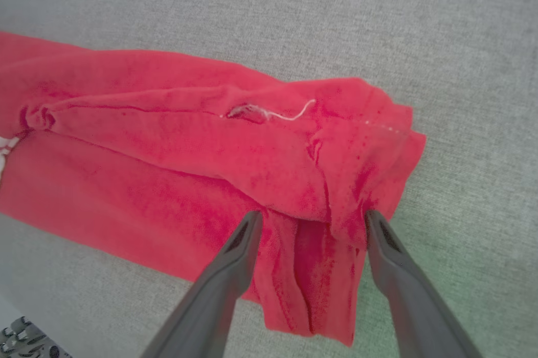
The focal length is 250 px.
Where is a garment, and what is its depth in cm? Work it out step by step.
Pixel: (174, 141)
Endpoints: (163, 271), (207, 59)
Size in pixels = sqrt((207 - 163)**2 + (271 - 59)**2) = 217 px
Real size ~ 12.6 cm
Distance = focal length * real size / size in pixels = 250 * 12.6 / 217 = 14.5 cm
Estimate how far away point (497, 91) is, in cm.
12.2
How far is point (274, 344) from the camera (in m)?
0.127
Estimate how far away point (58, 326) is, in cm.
16.7
